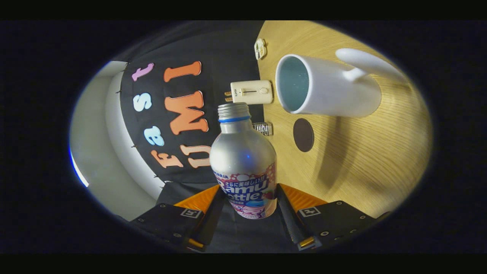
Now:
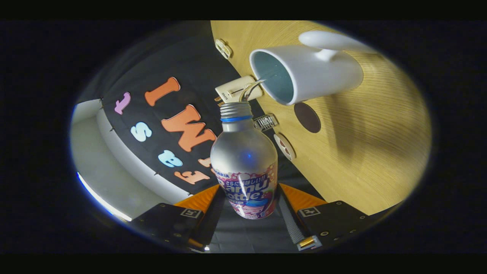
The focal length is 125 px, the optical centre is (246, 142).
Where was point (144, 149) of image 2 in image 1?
[135, 119]
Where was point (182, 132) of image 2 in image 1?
[178, 114]
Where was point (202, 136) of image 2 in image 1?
[196, 123]
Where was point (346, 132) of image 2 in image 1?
[335, 156]
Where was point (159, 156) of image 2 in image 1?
[146, 130]
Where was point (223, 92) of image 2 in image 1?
[236, 89]
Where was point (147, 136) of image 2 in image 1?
[144, 107]
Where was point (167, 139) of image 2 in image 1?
[161, 117]
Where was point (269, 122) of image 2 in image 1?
[264, 130]
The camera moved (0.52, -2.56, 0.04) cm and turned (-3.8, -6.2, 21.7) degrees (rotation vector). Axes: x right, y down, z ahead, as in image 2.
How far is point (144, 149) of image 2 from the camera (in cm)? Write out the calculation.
Same point in image 1: (135, 119)
Lens distortion: too large to triangulate
Estimated depth ~ 90.2 cm
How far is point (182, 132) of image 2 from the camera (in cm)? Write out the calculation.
Same point in image 1: (178, 114)
Lens distortion: too large to triangulate
Estimated depth ~ 90.4 cm
